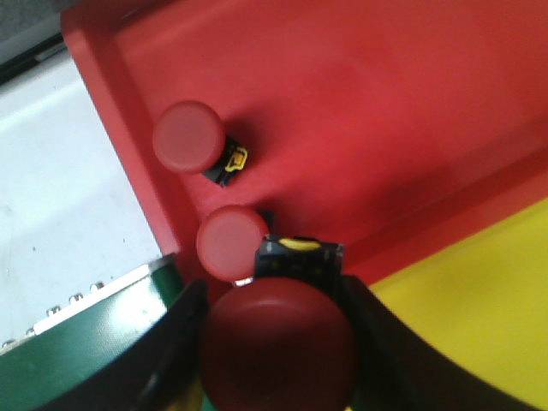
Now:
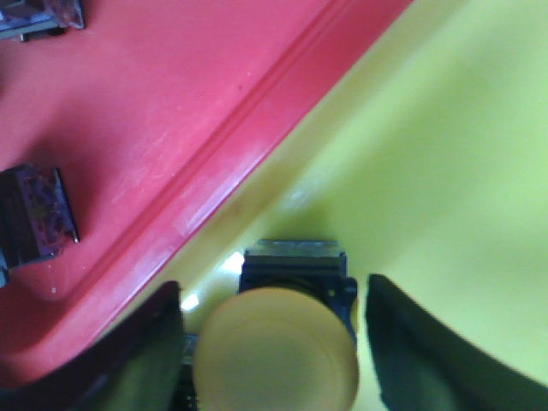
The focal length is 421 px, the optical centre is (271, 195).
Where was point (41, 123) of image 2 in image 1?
[276, 188]
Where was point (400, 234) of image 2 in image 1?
[466, 325]
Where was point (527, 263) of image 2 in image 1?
[532, 366]
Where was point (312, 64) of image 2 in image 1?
[460, 221]
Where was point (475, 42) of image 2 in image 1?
[537, 235]
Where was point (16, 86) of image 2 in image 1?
[270, 162]
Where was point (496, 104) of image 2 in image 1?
[539, 271]
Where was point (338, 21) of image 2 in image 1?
[480, 206]
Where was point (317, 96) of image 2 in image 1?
[458, 238]
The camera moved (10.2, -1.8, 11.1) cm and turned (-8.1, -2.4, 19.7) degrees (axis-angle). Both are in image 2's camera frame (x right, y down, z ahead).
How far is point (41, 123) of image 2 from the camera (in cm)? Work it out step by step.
In image 1: (276, 188)
Lens distortion: small
Without the rotation = (276, 188) rotated by (8.1, 2.4, -19.7) degrees = (281, 125)
Shift in x = 281 - 41 = 240 px
Pixels from centre = 281 - 271 = 10 px
Depth = (focal length * move right - pixels from centre * move ahead) / shift = (421 * 10.2 - 10 * 11.1) / 240 = (4294.2 - 111) / 240 = 4183.2 / 240 = 17.4 cm
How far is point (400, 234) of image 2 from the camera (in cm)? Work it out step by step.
In image 1: (466, 325)
Lens distortion: small
Without the rotation = (466, 325) rotated by (8.1, 2.4, -19.7) degrees = (506, 190)
Shift in x = 506 - 400 = 106 px
Pixels from centre = 506 - 271 = 235 px
Depth = (focal length * move right - pixels from centre * move ahead) / shift = (421 * 10.2 - 235 * 11.1) / 106 = (4294.2 - 2608.5) / 106 = 1685.7 / 106 = 15.9 cm
